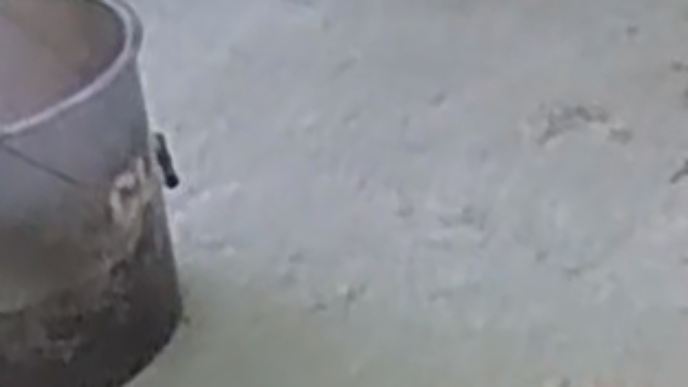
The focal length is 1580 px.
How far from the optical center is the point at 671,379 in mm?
1280

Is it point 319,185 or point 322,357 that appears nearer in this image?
point 322,357

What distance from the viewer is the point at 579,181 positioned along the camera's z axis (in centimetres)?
152.4

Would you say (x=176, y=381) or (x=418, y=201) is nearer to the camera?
(x=176, y=381)

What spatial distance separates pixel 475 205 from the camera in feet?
4.994

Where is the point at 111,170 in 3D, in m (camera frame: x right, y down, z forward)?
(-0.192, -0.019, 1.309)

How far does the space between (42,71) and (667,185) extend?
60.1 cm

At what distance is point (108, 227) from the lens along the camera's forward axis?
131.9 cm

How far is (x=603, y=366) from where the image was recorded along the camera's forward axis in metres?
1.316

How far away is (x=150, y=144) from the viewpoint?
1.378 m

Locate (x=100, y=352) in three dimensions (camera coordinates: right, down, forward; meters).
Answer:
(-0.205, 0.134, 1.341)

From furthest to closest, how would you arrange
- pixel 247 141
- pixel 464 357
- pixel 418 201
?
1. pixel 247 141
2. pixel 418 201
3. pixel 464 357

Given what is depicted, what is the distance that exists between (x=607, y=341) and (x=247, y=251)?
372mm

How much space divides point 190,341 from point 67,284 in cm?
16.4

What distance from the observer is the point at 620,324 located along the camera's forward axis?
4.467 ft

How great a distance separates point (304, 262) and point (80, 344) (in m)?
0.259

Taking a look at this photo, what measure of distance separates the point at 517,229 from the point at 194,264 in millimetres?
311

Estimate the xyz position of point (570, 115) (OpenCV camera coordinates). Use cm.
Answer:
(24.1, -8.3, 167.3)

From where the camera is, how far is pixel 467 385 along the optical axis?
4.351ft

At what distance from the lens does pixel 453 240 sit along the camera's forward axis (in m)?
1.493

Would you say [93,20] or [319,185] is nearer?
[93,20]

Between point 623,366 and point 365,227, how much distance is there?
0.335 m

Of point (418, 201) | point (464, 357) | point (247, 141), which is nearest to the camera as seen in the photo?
point (464, 357)
